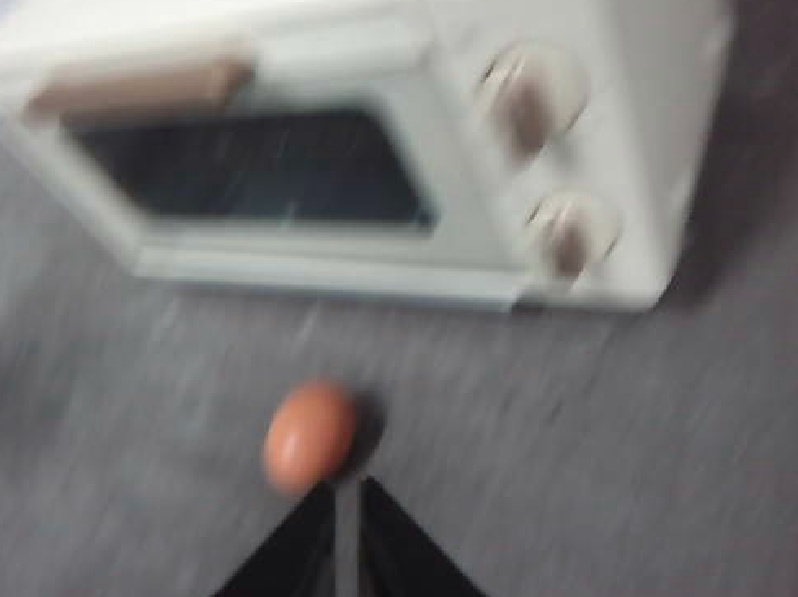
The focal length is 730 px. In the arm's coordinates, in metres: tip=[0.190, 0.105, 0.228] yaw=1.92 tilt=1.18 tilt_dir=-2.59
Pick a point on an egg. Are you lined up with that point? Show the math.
Egg: pixel (309, 437)
Where the gripper would land, going straight down: below the picture
Gap right in the picture ≈ -0.098 m
Gap up in the picture ≈ 0.144 m
Picture right, in the arm's axes = (cos(yaw), sin(yaw)) = (cos(1.92), sin(1.92)) = (-0.342, 0.940)
Picture up, in the arm's axes = (-sin(yaw), cos(yaw)) = (-0.940, -0.342)
Move = gap right × picture right + gap up × picture up = -0.098 × (-0.342, 0.940) + 0.144 × (-0.940, -0.342) = (-0.102, -0.141) m
Target = tip + move = (0.190, 0.105) + (-0.102, -0.141) = (0.088, -0.036) m
Distance to move = √((-0.102)² + (-0.141)²) = 0.174 m
Lined up (within 0.02 m)? 0.174 ≥ 0.02, so no
